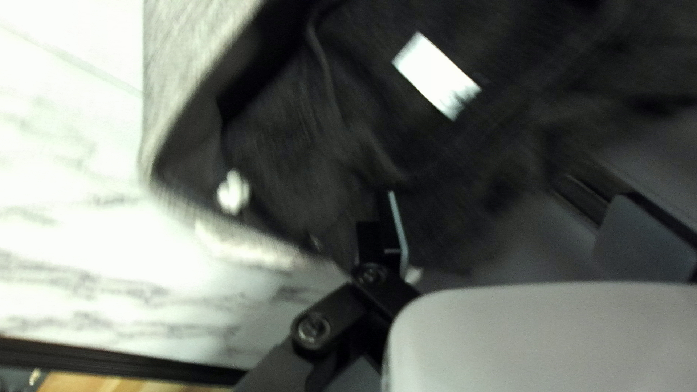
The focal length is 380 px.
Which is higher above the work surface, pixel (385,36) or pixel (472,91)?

Pixel (472,91).

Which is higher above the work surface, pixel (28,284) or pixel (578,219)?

Pixel (578,219).

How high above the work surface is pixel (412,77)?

8.8 cm.

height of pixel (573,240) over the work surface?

7.6 cm.

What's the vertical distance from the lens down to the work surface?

26.3 cm.

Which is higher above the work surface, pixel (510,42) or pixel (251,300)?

Pixel (510,42).

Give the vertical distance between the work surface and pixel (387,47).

7.3 cm.

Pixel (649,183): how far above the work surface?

7.4 cm.

